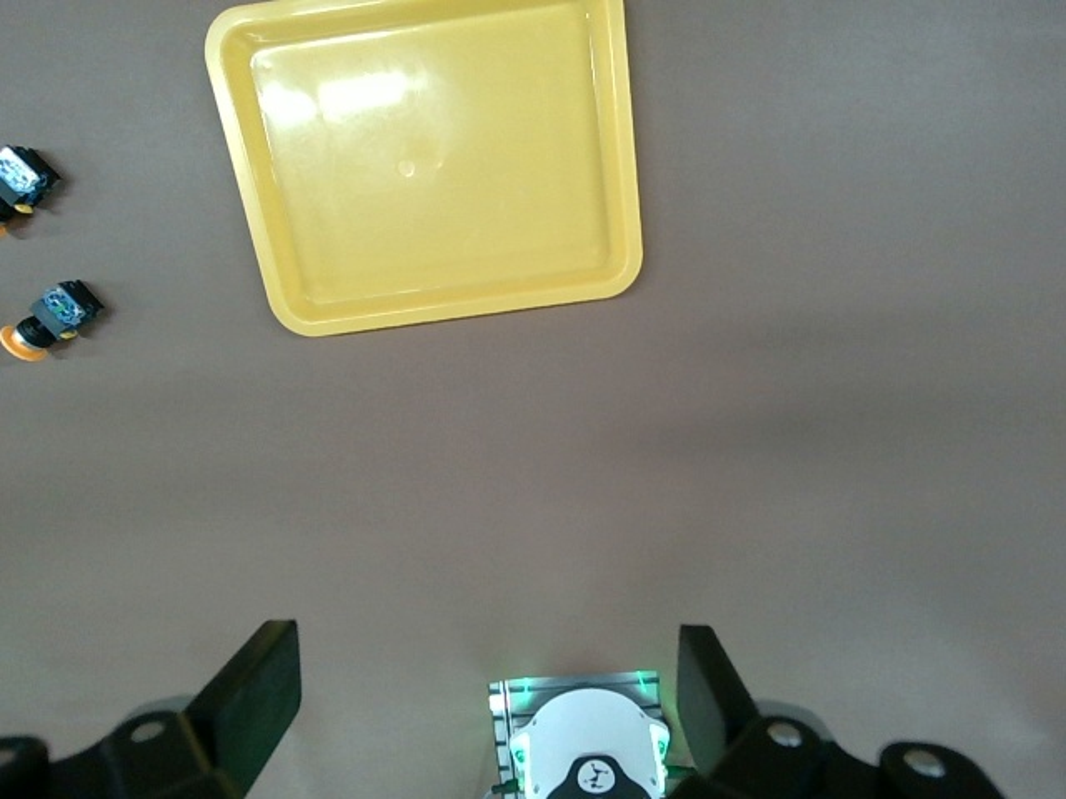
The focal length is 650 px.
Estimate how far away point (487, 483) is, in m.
0.658
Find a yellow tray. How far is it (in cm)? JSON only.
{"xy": [435, 162], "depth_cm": 56.1}
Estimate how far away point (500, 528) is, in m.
0.674
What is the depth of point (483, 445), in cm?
64.4
